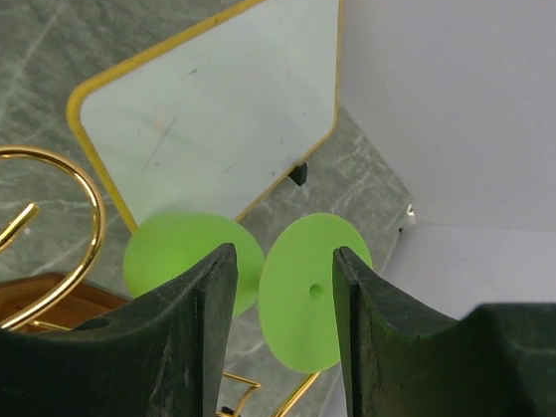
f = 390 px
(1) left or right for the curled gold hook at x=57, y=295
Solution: left
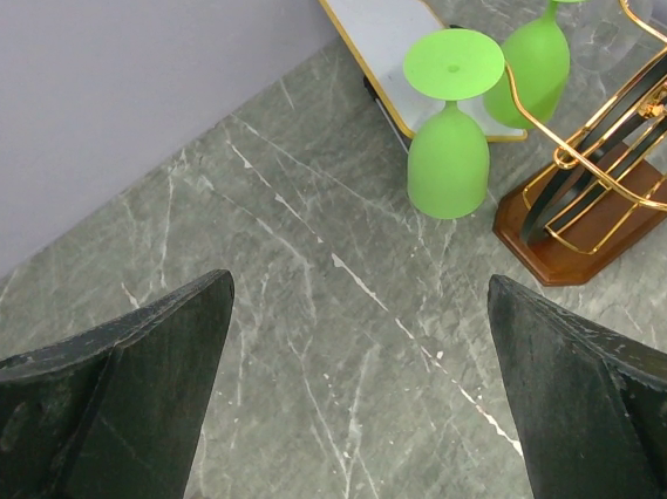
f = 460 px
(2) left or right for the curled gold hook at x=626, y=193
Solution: right
